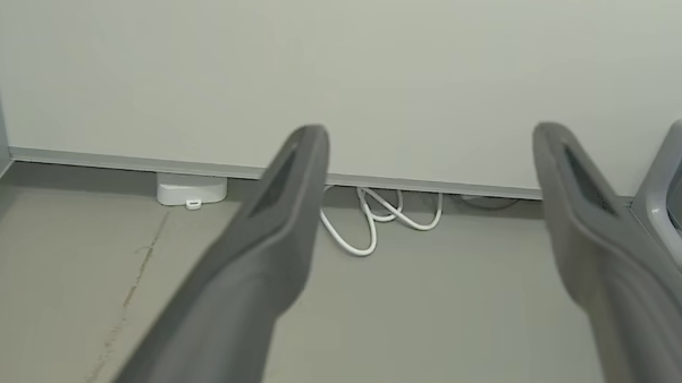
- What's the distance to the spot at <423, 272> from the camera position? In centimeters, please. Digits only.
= 80.2
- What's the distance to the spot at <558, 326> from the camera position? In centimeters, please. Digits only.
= 74.9
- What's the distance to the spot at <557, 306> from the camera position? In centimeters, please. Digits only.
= 77.3
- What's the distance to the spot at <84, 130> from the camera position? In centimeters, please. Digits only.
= 76.3
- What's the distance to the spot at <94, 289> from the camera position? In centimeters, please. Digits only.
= 72.6
